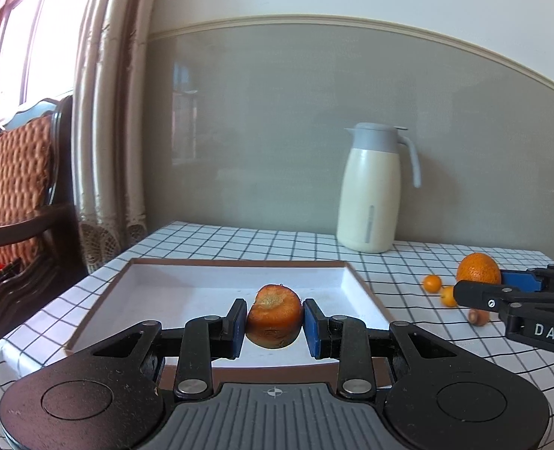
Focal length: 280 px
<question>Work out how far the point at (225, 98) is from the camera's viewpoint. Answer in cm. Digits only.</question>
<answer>65.8</answer>
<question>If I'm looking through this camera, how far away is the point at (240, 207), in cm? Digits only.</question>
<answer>72.3</answer>
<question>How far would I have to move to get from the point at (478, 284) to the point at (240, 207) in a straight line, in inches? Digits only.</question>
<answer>24.4</answer>
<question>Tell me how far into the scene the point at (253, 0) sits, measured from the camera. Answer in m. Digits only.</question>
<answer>0.583</answer>
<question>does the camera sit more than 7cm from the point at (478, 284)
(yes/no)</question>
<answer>Yes</answer>
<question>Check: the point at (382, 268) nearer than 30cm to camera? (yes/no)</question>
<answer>No</answer>
